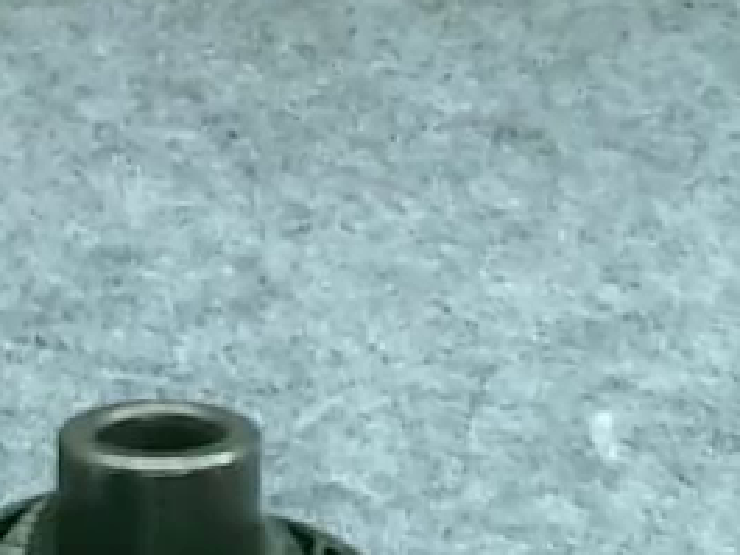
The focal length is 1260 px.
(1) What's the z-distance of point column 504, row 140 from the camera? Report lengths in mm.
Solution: I'd estimate 248 mm.
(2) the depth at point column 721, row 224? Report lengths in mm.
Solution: Looks like 243 mm.
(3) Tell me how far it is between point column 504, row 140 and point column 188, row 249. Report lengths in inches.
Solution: Around 2.6 in.
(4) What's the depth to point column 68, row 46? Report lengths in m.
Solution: About 0.249 m.
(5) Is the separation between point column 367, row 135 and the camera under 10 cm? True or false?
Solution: False.
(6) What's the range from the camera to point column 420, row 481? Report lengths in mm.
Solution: Close to 209 mm.
